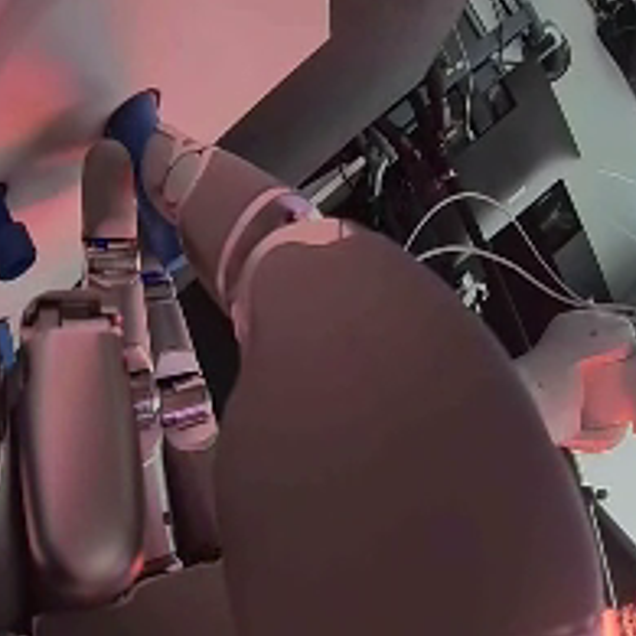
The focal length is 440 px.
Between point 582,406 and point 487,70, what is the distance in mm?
1229

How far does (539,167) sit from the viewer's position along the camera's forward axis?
1364 mm

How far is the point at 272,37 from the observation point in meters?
0.171

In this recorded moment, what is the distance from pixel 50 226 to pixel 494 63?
154.3 centimetres

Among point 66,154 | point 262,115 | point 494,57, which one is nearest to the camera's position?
point 66,154

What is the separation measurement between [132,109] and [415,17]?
10.55 inches

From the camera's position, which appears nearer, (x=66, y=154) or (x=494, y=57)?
(x=66, y=154)

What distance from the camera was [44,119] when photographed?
95 millimetres

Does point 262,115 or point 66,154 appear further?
point 262,115

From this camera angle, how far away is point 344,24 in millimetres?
219

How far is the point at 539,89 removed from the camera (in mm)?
1299

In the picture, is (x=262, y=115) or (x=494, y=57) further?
(x=494, y=57)

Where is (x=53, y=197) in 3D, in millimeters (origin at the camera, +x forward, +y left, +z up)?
(130, 90, 33)

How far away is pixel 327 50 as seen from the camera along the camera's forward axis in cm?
23.8

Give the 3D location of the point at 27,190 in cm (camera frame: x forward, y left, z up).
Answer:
(11.4, 8.9, 3.2)

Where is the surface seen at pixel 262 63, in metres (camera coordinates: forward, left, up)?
(0.184, 0.023, 0.093)

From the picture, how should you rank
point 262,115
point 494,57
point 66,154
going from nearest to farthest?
point 66,154 < point 262,115 < point 494,57

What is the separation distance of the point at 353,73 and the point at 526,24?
1.239 metres

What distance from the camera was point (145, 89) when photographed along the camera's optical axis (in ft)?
0.404

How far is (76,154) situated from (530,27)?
152.4 centimetres

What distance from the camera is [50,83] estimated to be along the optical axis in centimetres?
8.7

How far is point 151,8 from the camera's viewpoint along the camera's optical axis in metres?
0.098
